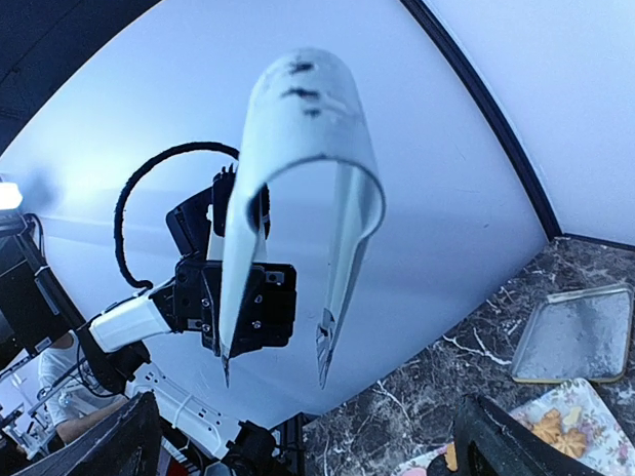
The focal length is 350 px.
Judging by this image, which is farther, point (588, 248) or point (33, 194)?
point (33, 194)

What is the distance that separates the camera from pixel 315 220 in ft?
2.227

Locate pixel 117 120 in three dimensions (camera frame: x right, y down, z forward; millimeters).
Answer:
(-412, -244, 618)

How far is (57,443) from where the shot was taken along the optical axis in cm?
246.6

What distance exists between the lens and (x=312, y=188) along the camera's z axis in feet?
2.201

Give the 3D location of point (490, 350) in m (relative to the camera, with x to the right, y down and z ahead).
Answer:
(0.300, 0.192, 0.536)

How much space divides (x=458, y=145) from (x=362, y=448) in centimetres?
61.4

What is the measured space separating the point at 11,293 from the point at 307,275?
2.476 feet

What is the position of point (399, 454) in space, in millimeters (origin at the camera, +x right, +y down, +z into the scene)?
(127, 329, 456)

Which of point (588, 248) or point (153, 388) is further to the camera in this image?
point (588, 248)

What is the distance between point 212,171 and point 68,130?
36.1 centimetres

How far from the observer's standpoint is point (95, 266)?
2.147ft

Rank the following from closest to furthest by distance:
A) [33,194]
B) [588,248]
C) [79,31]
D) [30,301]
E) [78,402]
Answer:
[588,248], [33,194], [30,301], [78,402], [79,31]

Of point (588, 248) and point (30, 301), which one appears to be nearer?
point (588, 248)

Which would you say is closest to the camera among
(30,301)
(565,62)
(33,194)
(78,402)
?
(565,62)

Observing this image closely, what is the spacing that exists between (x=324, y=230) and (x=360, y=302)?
0.164 metres

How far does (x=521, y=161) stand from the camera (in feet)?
2.205

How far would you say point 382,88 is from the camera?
65.7 cm

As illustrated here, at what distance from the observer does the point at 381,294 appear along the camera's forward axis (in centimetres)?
70.6

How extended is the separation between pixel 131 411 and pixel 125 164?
679 mm

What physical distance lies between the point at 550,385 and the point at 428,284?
35.5cm

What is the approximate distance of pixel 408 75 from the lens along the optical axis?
0.658m

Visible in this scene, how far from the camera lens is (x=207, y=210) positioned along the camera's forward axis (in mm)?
335
